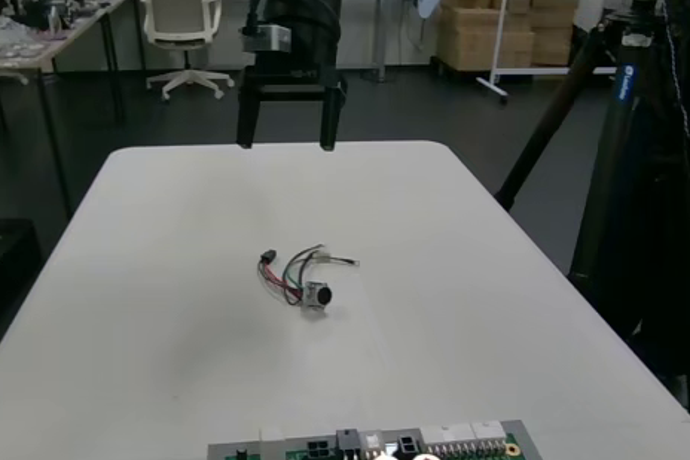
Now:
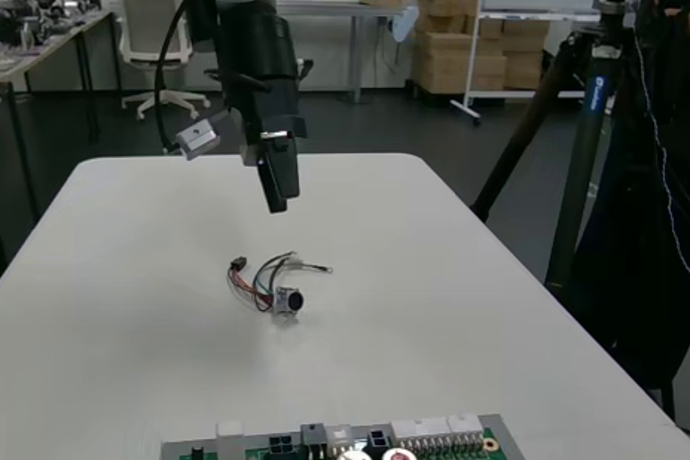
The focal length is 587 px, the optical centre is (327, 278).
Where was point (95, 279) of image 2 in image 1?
[132, 272]
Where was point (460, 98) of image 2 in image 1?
[486, 76]
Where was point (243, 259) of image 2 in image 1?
[272, 252]
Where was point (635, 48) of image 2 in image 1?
[667, 37]
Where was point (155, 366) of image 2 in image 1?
[191, 360]
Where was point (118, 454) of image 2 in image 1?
[160, 445]
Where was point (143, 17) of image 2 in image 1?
out of view
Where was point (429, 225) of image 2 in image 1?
[454, 217]
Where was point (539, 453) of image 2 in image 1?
[559, 448]
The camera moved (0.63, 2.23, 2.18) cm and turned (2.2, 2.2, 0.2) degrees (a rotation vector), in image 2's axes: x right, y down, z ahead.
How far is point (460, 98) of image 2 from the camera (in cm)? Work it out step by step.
In image 1: (486, 76)
Lens distortion: small
With the camera's turn undone = (486, 76) rotated by (-2.2, -2.2, -0.2) degrees = (460, 102)
Disparity in y = 102 - 98 = 4 px, too small to triangulate
Depth: about 510.2 cm
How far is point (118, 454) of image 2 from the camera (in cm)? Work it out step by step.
In image 1: (160, 445)
Lens distortion: small
With the camera's turn undone = (160, 445) rotated by (-2.2, -2.2, -0.2) degrees = (134, 472)
Disparity in y = 472 - 454 = 18 px
Pixels from centre = 472 - 278 = 194 px
Depth = (focal length * move down - pixels from centre * move ahead) / disparity = (587 * 2.23 - 194 * 2.18) / 18 = (1309.01 - 422.92) / 18 = 886.09 / 18 = 49.2 cm
